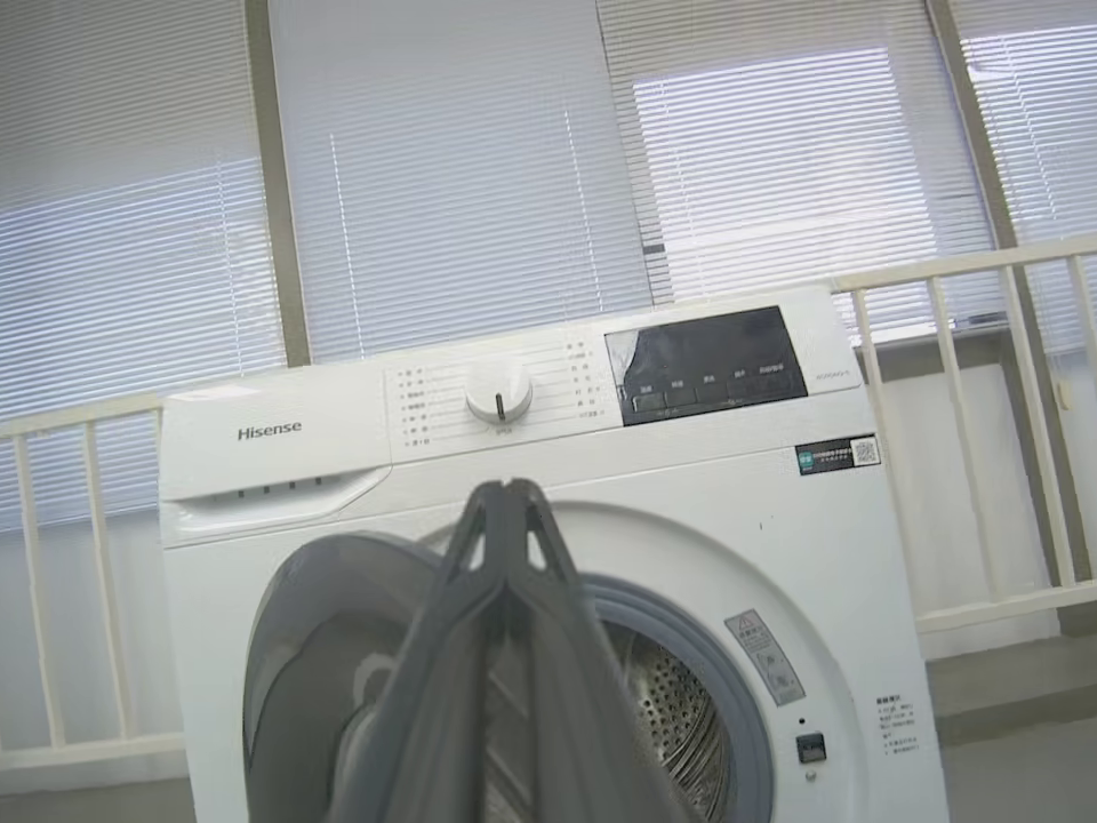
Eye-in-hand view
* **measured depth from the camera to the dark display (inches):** 17.9
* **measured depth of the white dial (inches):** 17.3
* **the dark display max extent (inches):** 5.6
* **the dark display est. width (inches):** 3.1
